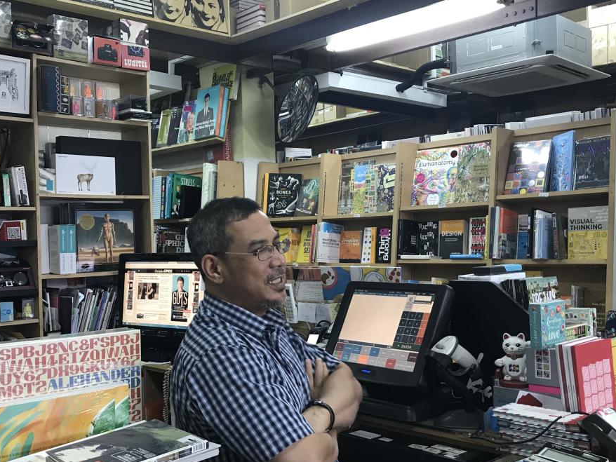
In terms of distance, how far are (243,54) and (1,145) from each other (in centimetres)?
188

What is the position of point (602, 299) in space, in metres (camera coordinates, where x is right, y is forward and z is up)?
(1.68, 3.89, -0.39)

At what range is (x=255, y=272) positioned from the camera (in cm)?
175

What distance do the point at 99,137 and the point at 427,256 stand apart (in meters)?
2.38

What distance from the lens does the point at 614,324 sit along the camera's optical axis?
9.64 feet

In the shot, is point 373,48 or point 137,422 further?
point 373,48

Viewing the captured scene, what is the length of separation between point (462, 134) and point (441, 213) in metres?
0.56

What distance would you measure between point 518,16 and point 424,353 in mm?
2898

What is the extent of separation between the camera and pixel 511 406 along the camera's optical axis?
1.86 meters

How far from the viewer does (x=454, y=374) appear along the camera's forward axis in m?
2.12

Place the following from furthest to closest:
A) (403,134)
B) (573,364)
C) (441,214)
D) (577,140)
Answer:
1. (403,134)
2. (441,214)
3. (577,140)
4. (573,364)

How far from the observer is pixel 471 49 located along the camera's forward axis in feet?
16.4

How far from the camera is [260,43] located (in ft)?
16.2

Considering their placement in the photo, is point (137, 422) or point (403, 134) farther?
point (403, 134)

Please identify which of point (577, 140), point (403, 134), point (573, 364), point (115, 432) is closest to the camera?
point (115, 432)

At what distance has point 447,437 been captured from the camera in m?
1.98

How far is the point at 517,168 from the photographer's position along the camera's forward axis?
4196mm

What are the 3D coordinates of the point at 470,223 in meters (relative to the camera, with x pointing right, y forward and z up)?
(1.05, 4.40, 0.04)

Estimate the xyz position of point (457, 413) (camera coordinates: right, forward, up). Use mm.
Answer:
(471, 2118, -575)

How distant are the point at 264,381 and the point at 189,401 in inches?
8.1

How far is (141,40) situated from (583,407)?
3.66 metres

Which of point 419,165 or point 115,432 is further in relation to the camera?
point 419,165

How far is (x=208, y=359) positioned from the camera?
1.52m
